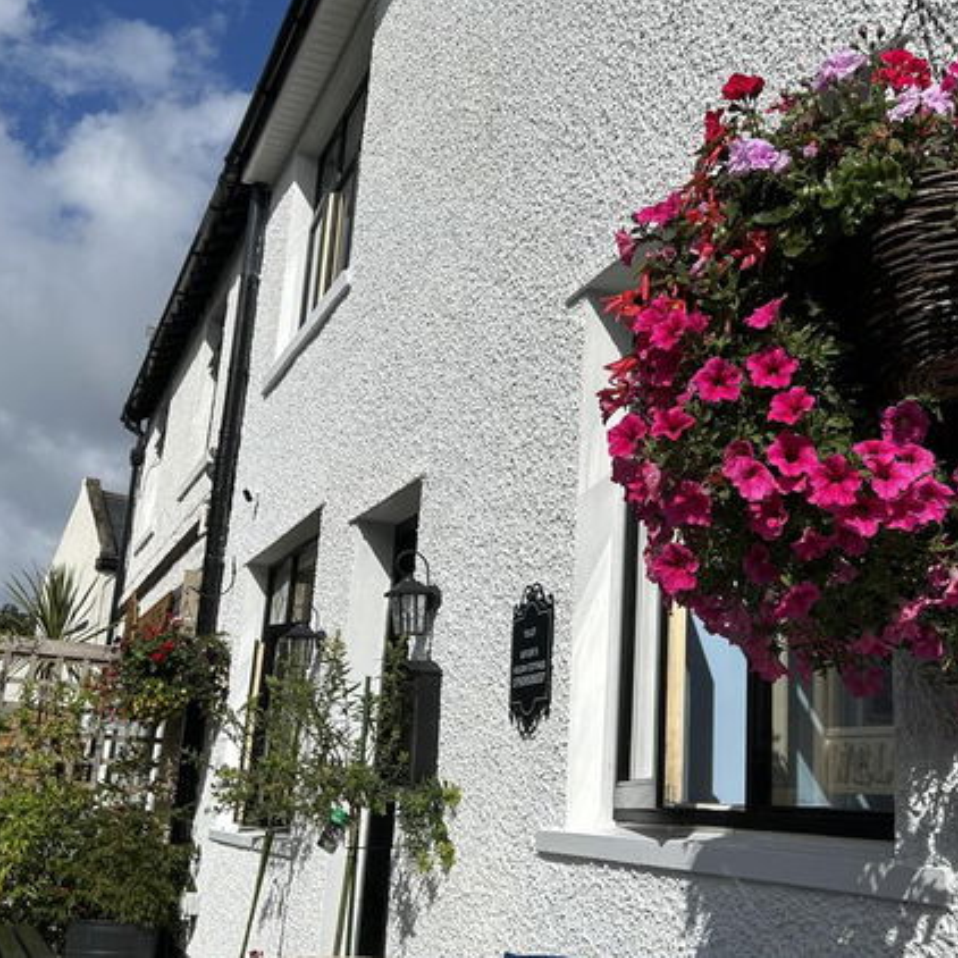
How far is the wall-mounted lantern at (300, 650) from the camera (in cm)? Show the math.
Opposite edges: (301, 622), (301, 678)
Real size ≈ 27.6 cm
Apparent size = 678 − 622 = 56 px
Focal length ≈ 1310 px
Distance from the camera = focal length × real size / apparent size = 1310 × 27.6 / 56 = 645.6 cm
